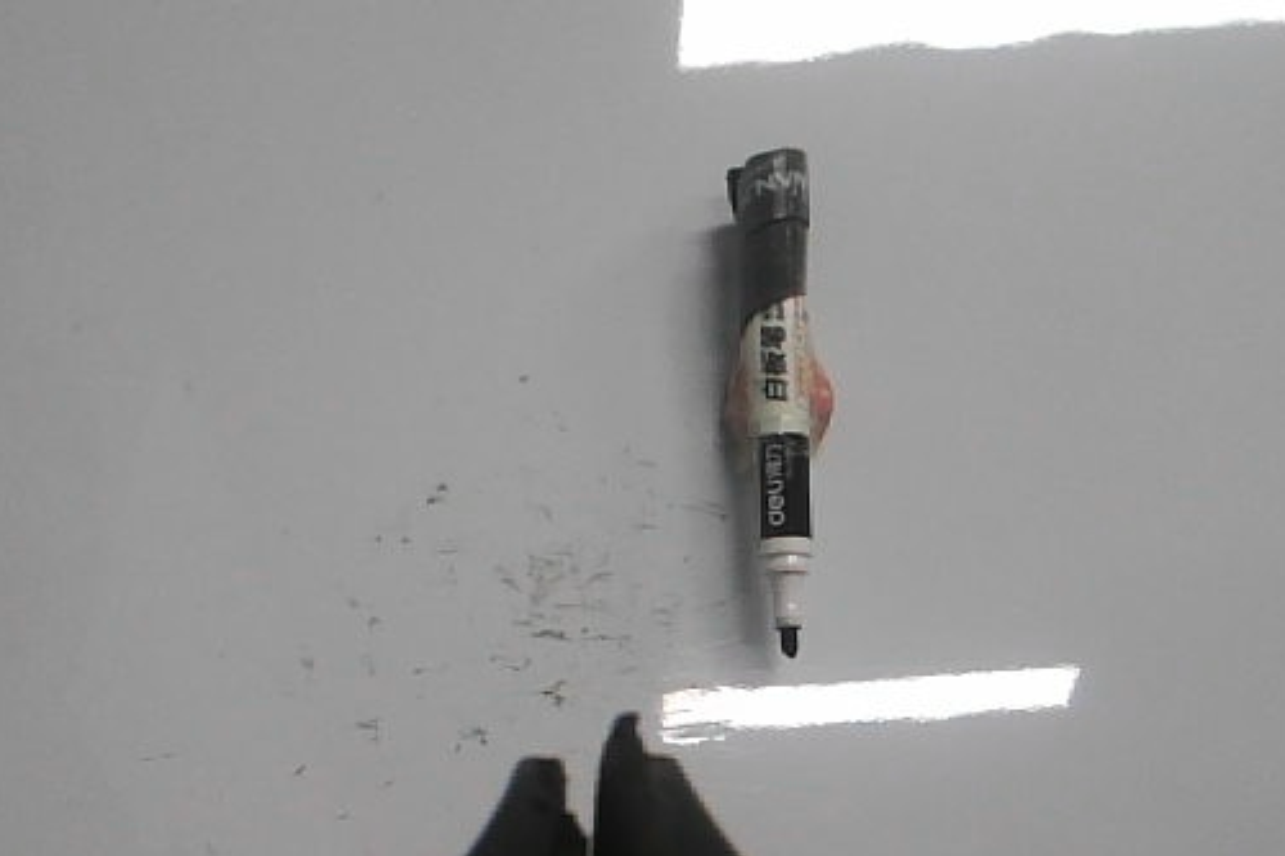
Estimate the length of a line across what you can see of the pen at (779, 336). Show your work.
Real size ≈ 13.2 cm
Edges: (779, 150), (779, 641)
Size in the image = 641 - 150 = 491 px
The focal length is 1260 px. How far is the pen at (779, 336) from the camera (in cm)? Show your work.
Depth = focal length * real size / size in the image = 1260 * 13.2 / 491 = 33.9 cm
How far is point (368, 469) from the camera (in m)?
0.353
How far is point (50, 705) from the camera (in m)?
0.339
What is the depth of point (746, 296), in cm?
34.3
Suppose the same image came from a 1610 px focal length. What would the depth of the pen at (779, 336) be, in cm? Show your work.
Depth = focal length * real size / size in the image = 1610 * 13.2 / 491 = 43.3 cm
